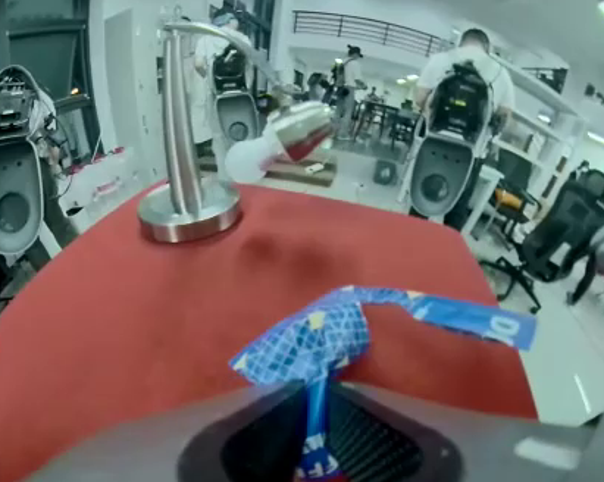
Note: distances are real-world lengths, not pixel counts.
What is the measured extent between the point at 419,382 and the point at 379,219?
0.861 feet

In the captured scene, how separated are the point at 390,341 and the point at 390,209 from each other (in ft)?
7.60

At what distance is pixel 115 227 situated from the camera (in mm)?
280

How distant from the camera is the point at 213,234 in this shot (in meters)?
0.28

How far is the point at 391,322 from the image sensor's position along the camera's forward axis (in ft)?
0.64

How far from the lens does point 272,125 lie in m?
0.21

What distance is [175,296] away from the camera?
7.71 inches

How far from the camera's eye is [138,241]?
0.26 m

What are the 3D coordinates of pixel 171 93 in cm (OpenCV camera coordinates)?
(-14.8, -17.2, 21.4)

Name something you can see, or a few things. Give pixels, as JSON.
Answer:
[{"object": "wrapper", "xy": [322, 341]}]

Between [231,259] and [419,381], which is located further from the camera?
[231,259]

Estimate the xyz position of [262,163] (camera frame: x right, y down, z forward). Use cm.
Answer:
(-4.2, -8.3, 23.4)

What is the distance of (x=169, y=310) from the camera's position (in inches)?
7.14

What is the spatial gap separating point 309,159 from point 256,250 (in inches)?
108.42

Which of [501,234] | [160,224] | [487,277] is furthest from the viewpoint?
[501,234]

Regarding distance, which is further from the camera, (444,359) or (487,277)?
(487,277)

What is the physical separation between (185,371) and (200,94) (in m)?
3.17

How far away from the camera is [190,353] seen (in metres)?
0.15
